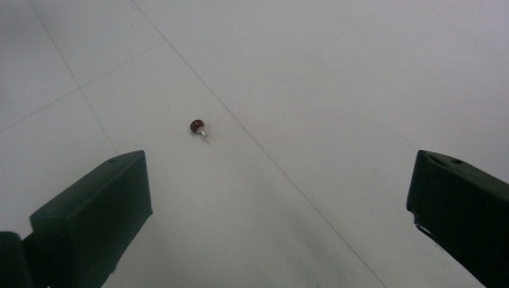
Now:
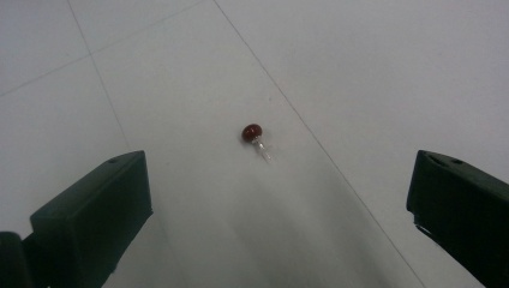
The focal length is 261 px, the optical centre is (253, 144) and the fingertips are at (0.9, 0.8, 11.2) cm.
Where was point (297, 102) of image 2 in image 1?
[227, 103]
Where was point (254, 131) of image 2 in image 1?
[198, 124]
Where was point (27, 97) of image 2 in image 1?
[34, 123]
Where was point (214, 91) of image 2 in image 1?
[170, 102]
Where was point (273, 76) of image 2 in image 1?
[210, 88]
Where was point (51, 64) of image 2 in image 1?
[50, 97]
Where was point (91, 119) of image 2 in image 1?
[84, 132]
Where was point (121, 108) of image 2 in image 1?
[106, 123]
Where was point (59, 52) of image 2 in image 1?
[55, 88]
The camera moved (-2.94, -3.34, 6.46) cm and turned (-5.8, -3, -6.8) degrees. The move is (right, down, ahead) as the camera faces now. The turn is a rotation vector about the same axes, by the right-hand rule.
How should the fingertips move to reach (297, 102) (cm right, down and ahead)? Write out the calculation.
Match in image 1: (227, 103)
Lens distortion: small
With the camera's turn undone = (227, 103) rotated by (5.8, 3, 6.8) degrees = (247, 74)
Disparity in x = 247 - 297 = -50 px
Pixels from centre = 247 - 253 = -6 px
Depth = (focal length × move right - pixels from centre × move ahead) / disparity = (261 × (-2.94) - (-6) × 6.46) / (-50) = (-767.34 - (-38.76)) / (-50) = -728.58 / (-50) = 14.6 cm
Right of the camera = (x - centre x) × depth / focal length = (297 - 253) × 14.6 / 261 = 2.5 cm
Down from the camera = (y - centre y) × depth / focal length = (102 - 144) × 14.6 / 261 = -2.3 cm
Offset = (right, down, depth) - fingertips = (2.5, -2.3, 14.6) - (0.9, 0.8, 11.2) = (1.6, -3.1, 3.4) cm
Between the fingers? no
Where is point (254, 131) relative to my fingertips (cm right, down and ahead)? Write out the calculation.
Match in image 1: (198, 124)
Lens distortion: small
With the camera's turn undone = (198, 124) rotated by (5.8, 3, 6.8) degrees = (216, 92)
Disparity in y = 92 - 131 = -39 px
Pixels from centre = 92 - 144 = -52 px
Depth = (focal length × move down - pixels from centre × move ahead) / disparity = (261 × (-3.34) - (-52) × 6.46) / (-39) = (-871.74 - (-335.92)) / (-39) = -535.82 / (-39) = 13.7 cm
Right of the camera = (x - centre x) × depth / focal length = (254 - 253) × 13.7 / 261 = 0.1 cm
Down from the camera = (y - centre y) × depth / focal length = (131 - 144) × 13.7 / 261 = -0.7 cm
Offset = (right, down, depth) - fingertips = (0.1, -0.7, 13.7) - (0.9, 0.8, 11.2) = (-0.8, -1.5, 2.5) cm
Between the fingers? no
